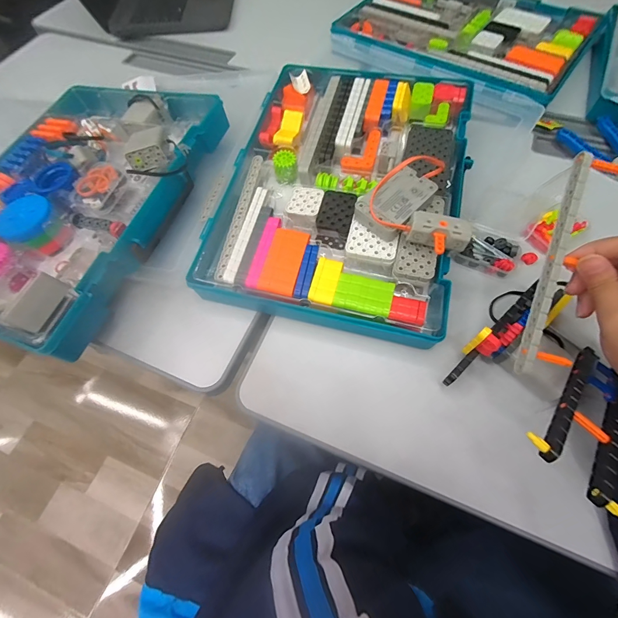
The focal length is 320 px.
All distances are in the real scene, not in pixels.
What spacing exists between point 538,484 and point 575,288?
6.51 inches

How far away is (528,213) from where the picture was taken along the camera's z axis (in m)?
0.377

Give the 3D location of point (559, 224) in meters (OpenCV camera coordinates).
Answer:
(0.194, -0.065, 0.250)

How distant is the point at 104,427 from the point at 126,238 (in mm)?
807

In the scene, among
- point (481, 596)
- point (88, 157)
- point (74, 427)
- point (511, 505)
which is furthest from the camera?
point (74, 427)

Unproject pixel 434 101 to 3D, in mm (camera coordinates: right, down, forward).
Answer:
(158, -261, 408)

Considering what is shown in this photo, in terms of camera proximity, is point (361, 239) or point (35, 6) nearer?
point (361, 239)

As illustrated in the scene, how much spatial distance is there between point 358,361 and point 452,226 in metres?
0.154

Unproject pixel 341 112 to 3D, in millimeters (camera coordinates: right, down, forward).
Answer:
(41, -248, 409)

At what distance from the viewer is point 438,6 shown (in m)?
0.547

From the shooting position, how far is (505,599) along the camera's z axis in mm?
341

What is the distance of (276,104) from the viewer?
1.409ft

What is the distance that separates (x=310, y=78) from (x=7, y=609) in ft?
4.151

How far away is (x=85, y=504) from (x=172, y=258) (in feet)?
2.702

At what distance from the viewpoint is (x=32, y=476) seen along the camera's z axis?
2.799 feet

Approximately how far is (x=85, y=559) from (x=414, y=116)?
3.718ft

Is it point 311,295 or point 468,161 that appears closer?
point 311,295

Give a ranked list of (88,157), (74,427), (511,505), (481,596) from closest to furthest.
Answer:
1. (511,505)
2. (481,596)
3. (88,157)
4. (74,427)

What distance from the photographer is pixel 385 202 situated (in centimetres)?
32.5

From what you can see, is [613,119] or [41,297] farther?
[613,119]

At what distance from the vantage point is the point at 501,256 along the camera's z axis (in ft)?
1.171

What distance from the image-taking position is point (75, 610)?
743 millimetres

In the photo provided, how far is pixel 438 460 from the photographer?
11.21 inches
